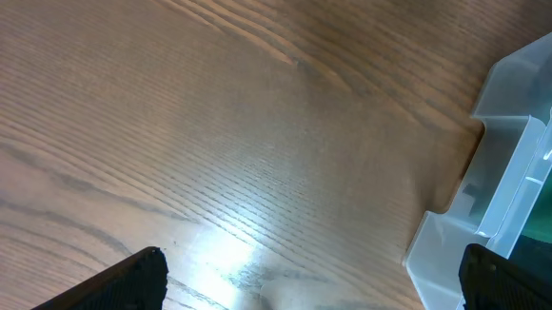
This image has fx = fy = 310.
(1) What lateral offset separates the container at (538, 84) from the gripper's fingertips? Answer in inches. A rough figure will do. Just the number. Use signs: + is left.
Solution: -7
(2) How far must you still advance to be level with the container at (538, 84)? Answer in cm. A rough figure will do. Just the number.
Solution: 17
